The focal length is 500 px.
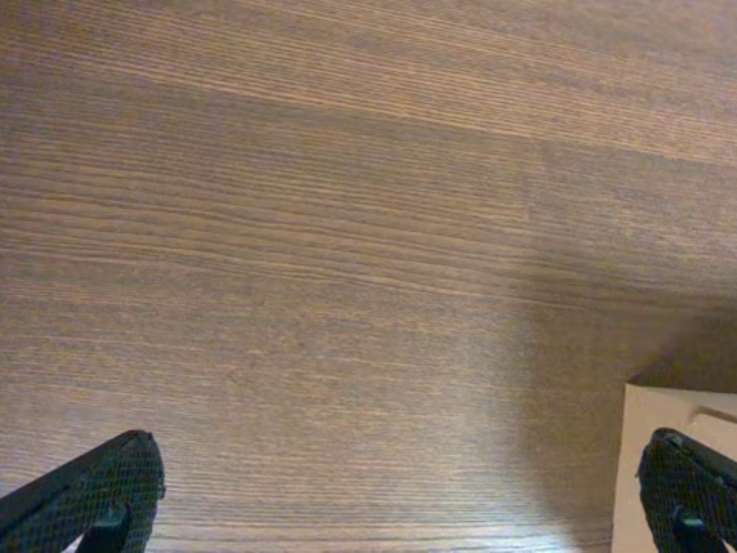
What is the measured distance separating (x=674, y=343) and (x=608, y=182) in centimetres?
11.3

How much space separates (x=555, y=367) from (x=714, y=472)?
0.242m

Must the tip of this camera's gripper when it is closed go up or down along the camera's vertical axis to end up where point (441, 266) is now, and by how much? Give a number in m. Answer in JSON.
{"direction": "up", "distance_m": 0.040}

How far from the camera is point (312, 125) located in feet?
0.988

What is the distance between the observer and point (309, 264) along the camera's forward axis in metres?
0.297

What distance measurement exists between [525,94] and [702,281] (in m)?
0.169

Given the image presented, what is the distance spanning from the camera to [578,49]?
313 millimetres

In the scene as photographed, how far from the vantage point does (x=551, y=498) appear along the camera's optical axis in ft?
0.978

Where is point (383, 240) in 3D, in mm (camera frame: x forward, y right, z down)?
(300, 9, -22)

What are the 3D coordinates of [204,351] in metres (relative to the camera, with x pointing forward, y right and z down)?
(0.291, -0.093, 0.042)

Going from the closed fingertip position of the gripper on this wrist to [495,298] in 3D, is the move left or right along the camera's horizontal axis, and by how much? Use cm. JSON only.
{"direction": "right", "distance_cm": 7.2}

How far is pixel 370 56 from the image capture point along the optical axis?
30.5 centimetres

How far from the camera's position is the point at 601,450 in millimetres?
302

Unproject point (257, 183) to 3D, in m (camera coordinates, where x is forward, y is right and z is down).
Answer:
(0.298, -0.065, -0.054)

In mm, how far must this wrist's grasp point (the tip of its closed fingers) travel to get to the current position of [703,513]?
51

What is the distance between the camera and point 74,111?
11.56 inches

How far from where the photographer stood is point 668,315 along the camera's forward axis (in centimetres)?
30.8

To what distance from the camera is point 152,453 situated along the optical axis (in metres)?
0.098

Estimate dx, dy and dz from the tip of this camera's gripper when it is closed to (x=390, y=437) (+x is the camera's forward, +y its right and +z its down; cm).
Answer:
(20.0, 0.7, 6.1)

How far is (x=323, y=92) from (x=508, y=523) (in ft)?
0.931

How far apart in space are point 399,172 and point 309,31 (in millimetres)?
101

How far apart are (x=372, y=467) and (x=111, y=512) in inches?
8.93
